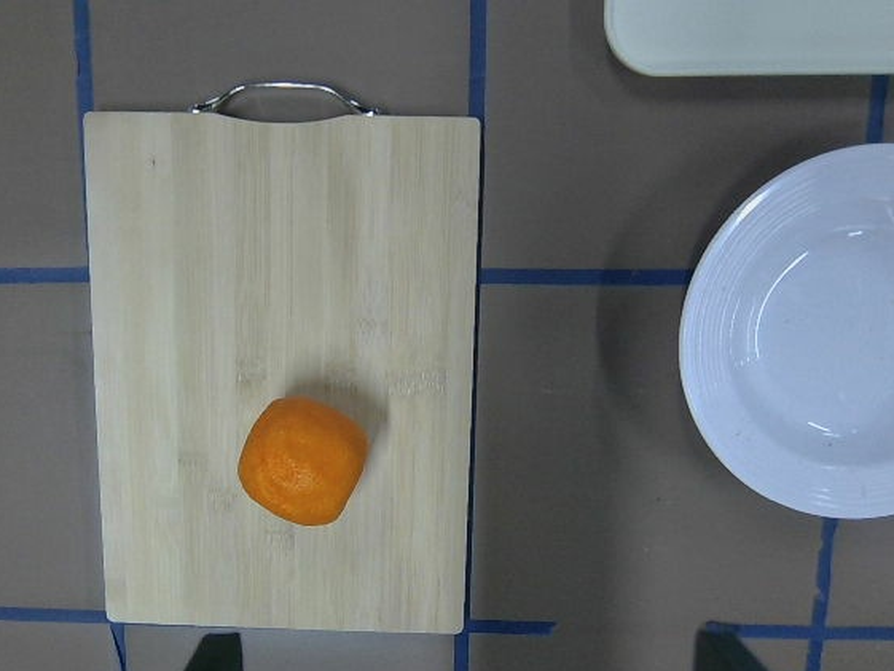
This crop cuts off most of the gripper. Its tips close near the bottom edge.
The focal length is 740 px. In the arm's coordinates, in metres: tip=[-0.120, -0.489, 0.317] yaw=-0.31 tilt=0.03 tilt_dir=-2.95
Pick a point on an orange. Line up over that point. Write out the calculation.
Orange: pixel (306, 450)
Where the gripper would land: (440, 412)
Error right in the picture ≈ -0.075 m
Error up in the picture ≈ -0.009 m
Picture right, in the arm's axes = (cos(yaw), sin(yaw)) = (cos(-0.31), sin(-0.31)) = (0.952, -0.305)
Picture up, in the arm's axes = (-sin(yaw), cos(yaw)) = (0.305, 0.952)
Move = error right × picture right + error up × picture up = -0.075 × (0.952, -0.305) + (-0.009) × (0.305, 0.952) = (-0.074, 0.014) m
Goal = tip + move = (-0.120, -0.489) + (-0.074, 0.014) = (-0.194, -0.475) m
Length of the move = √((-0.074)² + 0.014²) = 0.075 m
Lined up already (within 0.02 m)? 0.075 ≥ 0.02, so no
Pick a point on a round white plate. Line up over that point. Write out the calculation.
Round white plate: pixel (794, 327)
Where the gripper would land: (440, 412)
Error right in the picture ≈ 0.222 m
Error up in the picture ≈ 0.050 m
Picture right, in the arm's axes = (cos(yaw), sin(yaw)) = (cos(-0.31), sin(-0.31)) = (0.952, -0.305)
Picture up, in the arm's axes = (-sin(yaw), cos(yaw)) = (0.305, 0.952)
Move = error right × picture right + error up × picture up = 0.222 × (0.952, -0.305) + 0.050 × (0.305, 0.952) = (0.227, -0.020) m
Goal = tip + move = (-0.120, -0.489) + (0.227, -0.020) = (0.107, -0.509) m
Length of the move = √(0.227² + (-0.020)²) = 0.228 m
Lined up already (within 0.02 m)? 0.228 ≥ 0.02, so no
